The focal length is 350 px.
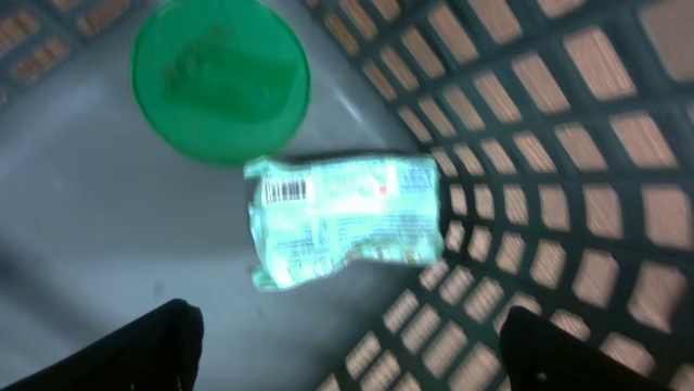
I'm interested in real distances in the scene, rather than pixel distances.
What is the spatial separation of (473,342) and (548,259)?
5.7 cm

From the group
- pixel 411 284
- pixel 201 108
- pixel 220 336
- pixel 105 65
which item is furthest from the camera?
pixel 411 284

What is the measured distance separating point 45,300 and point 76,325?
0.021 metres

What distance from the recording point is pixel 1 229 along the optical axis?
18.1 centimetres

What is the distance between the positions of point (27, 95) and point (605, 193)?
0.272 metres

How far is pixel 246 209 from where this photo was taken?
8.52 inches

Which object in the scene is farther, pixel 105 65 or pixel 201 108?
pixel 105 65

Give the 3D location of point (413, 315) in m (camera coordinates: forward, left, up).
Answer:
(0.219, -0.040, -0.074)

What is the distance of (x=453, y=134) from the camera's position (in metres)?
0.201

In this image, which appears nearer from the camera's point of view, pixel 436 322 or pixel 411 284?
pixel 436 322

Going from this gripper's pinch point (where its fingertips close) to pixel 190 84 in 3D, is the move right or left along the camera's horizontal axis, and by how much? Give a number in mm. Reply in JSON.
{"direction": "left", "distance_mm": 58}

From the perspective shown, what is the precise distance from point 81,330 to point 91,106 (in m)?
0.124

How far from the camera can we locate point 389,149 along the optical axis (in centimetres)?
23.5

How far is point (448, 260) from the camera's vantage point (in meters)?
0.231

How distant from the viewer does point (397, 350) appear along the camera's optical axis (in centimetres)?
20.7

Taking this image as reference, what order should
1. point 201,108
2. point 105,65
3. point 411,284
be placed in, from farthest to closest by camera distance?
point 411,284
point 105,65
point 201,108

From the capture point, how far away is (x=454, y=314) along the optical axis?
0.200 metres

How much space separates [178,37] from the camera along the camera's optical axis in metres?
0.127

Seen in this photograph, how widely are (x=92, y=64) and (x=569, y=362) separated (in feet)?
0.757

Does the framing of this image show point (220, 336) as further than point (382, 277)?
No

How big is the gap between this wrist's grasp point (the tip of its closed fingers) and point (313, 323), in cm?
15.1

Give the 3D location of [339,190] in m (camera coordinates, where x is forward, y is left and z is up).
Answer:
(0.210, 0.006, 0.004)

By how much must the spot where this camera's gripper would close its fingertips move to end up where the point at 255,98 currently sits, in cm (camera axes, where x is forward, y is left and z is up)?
(4.2, 3.6, 7.2)

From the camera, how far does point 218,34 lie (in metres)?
0.131

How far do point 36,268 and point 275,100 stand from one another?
16.6 cm

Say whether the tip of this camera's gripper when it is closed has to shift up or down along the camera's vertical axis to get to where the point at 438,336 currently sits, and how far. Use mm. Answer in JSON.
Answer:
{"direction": "down", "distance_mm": 44}

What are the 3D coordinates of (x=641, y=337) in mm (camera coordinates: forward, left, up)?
(133, -111, -53)
